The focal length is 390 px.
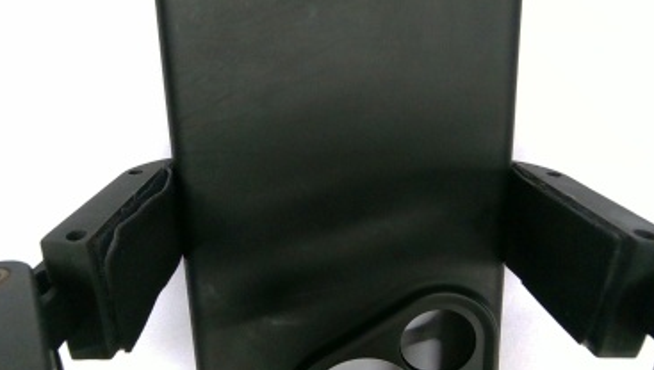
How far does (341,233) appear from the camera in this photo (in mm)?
83

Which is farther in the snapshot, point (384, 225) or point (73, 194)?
point (73, 194)

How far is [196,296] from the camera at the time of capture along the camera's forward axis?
84mm

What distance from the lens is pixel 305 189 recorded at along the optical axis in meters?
0.080

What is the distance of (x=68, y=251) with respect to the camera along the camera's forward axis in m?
0.059

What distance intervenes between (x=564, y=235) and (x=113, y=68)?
0.114m

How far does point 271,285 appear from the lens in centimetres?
8.4

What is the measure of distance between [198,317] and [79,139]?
61mm

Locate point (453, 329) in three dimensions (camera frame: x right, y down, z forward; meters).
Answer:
(0.030, 0.035, 0.093)

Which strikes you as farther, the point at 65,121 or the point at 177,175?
the point at 65,121

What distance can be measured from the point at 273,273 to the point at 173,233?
2.3 centimetres

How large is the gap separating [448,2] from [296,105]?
0.118ft

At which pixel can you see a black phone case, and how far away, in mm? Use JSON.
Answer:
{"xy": [339, 146], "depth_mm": 78}

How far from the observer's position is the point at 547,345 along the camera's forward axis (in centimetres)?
12.0

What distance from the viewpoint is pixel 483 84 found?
7.9 cm

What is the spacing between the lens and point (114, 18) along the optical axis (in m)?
0.099

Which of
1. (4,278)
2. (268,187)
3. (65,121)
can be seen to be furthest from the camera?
(65,121)

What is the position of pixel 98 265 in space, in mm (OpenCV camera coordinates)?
(-37, 13, 62)
